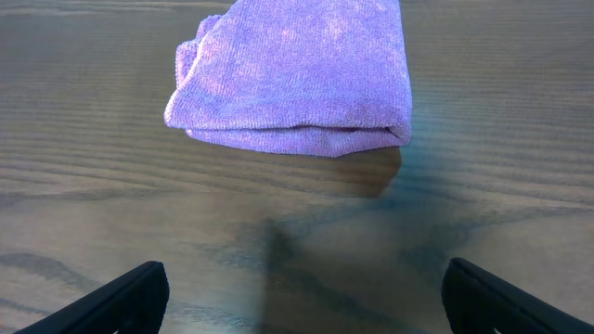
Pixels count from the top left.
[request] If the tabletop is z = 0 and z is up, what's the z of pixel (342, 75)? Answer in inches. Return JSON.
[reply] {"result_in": 1.4}
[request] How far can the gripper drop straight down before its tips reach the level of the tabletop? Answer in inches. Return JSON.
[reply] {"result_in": 3.1}
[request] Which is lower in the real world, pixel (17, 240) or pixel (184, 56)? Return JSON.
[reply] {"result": "pixel (17, 240)"}
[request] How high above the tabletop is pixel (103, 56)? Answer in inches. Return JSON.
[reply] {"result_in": 0.0}
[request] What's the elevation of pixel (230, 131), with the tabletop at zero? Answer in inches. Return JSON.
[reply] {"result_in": 1.0}
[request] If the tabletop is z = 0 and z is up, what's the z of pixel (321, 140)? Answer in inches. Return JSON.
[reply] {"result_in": 0.7}
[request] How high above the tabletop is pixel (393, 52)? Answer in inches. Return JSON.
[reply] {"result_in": 1.4}
